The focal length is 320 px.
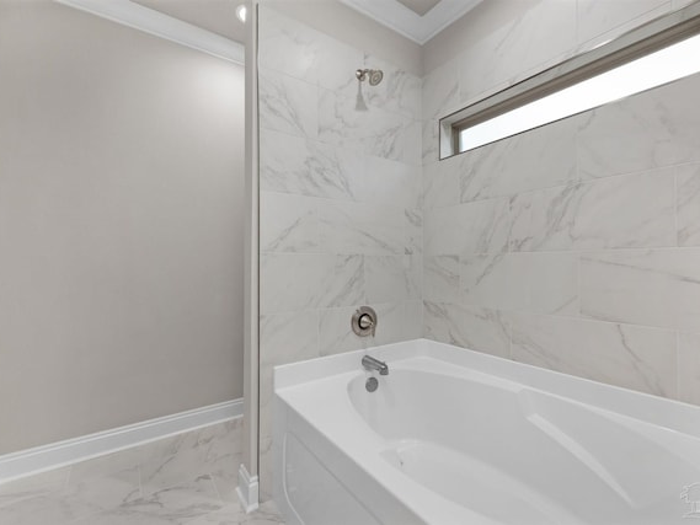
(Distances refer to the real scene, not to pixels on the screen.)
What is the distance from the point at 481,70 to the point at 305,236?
51.1 inches

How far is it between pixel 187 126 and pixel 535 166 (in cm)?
213

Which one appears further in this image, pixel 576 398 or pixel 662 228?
pixel 576 398

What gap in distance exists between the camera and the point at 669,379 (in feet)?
3.56

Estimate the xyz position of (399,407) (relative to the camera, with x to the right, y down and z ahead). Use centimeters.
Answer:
(26, 76, 167)

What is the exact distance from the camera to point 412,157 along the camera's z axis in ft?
6.59

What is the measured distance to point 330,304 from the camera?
1679 mm

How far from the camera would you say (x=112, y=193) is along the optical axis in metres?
1.94

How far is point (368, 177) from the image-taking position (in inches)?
71.7

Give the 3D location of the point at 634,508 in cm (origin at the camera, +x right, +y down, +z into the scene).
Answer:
(89, 77, 98)

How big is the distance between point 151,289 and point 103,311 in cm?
27

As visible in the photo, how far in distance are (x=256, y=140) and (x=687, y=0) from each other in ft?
5.48

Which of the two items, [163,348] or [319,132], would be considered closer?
[319,132]

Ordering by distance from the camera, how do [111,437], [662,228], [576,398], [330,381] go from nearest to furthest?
[662,228] < [576,398] < [330,381] < [111,437]

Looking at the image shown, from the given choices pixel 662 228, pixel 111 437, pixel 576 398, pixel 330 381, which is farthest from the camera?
pixel 111 437

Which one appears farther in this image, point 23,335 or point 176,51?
point 176,51

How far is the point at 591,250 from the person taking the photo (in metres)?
1.27

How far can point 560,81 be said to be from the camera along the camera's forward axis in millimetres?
1448

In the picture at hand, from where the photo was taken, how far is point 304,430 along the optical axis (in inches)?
49.0

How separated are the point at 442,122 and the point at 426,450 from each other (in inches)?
72.2

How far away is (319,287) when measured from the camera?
5.40 ft

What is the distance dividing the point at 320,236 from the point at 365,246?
0.95 ft

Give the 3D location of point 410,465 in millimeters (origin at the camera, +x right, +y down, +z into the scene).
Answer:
(284, 952, 1490)
